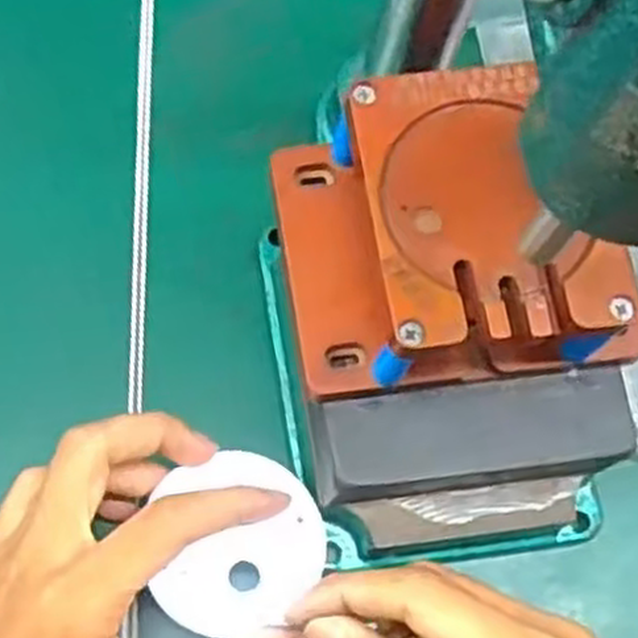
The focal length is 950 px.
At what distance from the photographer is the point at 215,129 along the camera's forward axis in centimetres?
40.4

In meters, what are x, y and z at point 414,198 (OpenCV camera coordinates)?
(0.027, -0.034, 0.285)

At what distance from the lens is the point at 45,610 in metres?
0.27

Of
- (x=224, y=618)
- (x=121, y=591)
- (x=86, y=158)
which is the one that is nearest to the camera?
(x=121, y=591)

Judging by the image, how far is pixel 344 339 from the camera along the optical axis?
0.30 metres

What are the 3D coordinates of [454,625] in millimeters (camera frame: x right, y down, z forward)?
(39, 90, 275)

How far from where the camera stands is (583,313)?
27.6 centimetres

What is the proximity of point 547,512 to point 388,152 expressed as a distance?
0.14 metres

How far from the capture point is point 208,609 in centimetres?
31.0

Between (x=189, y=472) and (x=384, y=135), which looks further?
(x=189, y=472)

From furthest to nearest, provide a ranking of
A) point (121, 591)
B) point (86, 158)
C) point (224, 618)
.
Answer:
point (86, 158) > point (224, 618) > point (121, 591)

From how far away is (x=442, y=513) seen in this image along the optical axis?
32.5 centimetres

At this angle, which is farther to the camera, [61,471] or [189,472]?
[189,472]

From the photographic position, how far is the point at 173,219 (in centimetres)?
38.8

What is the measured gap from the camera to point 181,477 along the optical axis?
32.0 cm

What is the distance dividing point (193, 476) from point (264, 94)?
177 mm

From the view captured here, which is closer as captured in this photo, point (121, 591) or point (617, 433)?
point (121, 591)

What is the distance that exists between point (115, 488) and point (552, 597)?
0.17m

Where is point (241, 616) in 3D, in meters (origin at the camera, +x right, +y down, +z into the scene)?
(-0.026, 0.100, 0.310)

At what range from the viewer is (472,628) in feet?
0.90

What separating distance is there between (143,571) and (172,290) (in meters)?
0.13

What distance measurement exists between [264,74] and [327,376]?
0.17m
